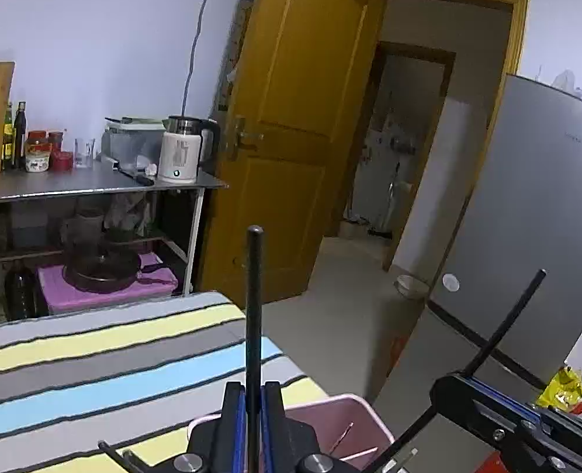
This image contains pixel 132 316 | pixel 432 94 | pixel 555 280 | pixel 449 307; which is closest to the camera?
pixel 132 316

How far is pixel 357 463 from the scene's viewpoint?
239mm

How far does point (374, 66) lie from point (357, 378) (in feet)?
9.152

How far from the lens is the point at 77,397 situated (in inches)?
13.03

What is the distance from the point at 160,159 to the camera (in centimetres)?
121.4

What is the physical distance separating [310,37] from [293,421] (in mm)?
1678

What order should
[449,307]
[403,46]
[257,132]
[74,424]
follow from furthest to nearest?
[403,46] > [257,132] > [449,307] > [74,424]

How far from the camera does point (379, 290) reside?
265.6 cm

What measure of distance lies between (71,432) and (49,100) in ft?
4.438

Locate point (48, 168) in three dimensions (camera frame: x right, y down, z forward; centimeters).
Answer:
(-90.5, -30.0, 113.1)

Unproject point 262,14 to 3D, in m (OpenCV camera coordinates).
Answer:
(-0.087, -0.908, 1.256)

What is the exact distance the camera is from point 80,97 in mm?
1219

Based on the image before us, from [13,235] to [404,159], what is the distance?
12.394 ft

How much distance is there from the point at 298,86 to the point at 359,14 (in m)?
0.578

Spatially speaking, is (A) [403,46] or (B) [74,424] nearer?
(B) [74,424]

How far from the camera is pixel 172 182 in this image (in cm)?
119.5

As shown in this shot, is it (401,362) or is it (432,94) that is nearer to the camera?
(401,362)

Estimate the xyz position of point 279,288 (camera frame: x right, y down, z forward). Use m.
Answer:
(-0.065, 0.300, 2.061)

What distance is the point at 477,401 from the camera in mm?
123

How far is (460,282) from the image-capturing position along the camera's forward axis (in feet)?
3.296

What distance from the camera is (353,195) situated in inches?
143.98

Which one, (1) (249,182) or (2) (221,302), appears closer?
(2) (221,302)

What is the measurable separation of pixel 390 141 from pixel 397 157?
0.764 feet
